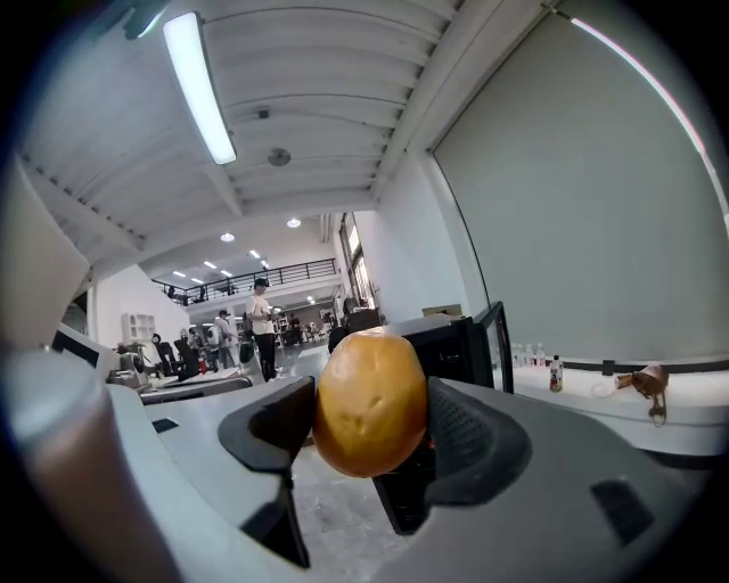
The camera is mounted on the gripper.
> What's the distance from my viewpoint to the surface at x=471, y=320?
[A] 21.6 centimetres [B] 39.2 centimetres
[B] 39.2 centimetres
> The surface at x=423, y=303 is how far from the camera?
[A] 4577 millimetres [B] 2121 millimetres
[B] 2121 millimetres
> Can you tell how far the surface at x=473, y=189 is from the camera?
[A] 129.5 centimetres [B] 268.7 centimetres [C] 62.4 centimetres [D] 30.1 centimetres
[A] 129.5 centimetres
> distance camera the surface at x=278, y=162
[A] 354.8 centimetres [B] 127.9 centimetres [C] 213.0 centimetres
[B] 127.9 centimetres
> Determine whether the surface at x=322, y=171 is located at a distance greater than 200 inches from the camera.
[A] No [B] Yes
[A] No
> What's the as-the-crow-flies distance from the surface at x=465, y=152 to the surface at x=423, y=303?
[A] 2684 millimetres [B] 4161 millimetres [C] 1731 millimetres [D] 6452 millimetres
[C] 1731 millimetres
